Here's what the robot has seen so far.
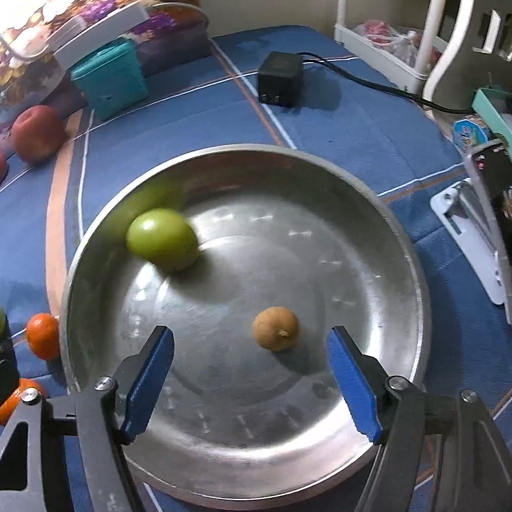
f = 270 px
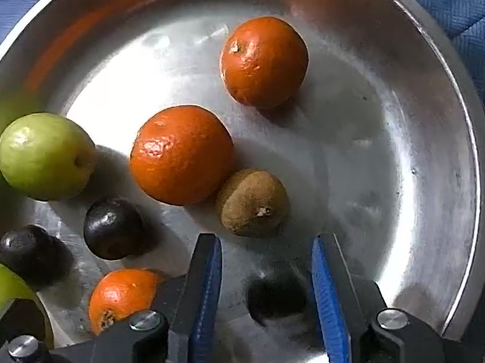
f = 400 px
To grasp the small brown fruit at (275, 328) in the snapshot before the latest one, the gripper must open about 0.03 meters.
